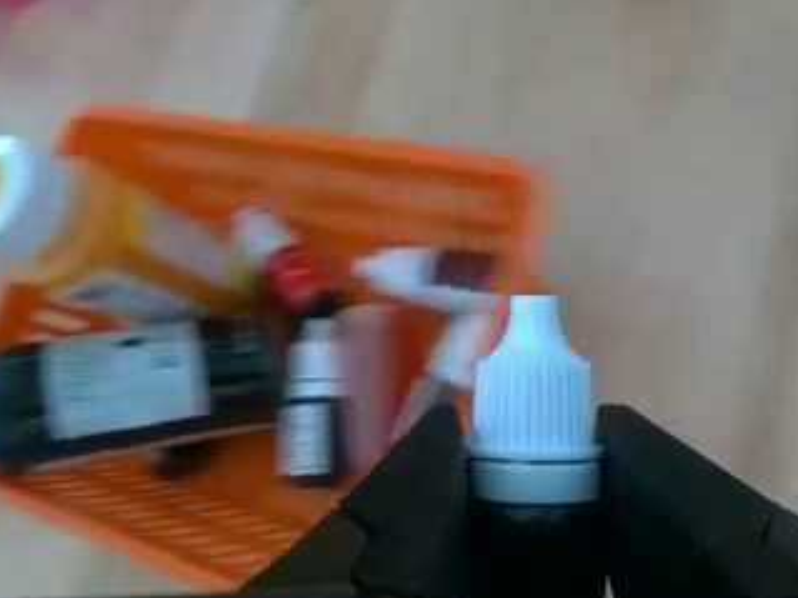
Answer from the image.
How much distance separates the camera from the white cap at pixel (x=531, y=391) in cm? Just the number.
9.3

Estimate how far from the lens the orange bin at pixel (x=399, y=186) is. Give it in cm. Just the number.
20.8

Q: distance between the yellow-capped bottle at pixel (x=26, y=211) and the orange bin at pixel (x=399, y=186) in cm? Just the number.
8.7

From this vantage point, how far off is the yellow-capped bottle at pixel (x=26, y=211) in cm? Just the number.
18.4

